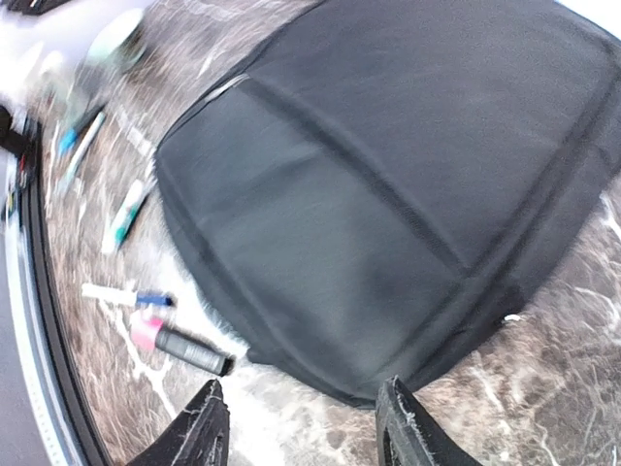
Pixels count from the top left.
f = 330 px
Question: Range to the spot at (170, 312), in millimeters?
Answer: Roughly 301 millimeters.

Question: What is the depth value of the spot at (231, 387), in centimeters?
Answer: 26 centimeters.

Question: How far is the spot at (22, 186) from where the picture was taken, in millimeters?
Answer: I'd estimate 447 millimeters.

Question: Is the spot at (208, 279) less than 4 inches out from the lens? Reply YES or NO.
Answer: NO

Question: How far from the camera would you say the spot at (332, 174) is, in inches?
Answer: That's 8 inches.

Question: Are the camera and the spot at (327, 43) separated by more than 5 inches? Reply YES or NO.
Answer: YES

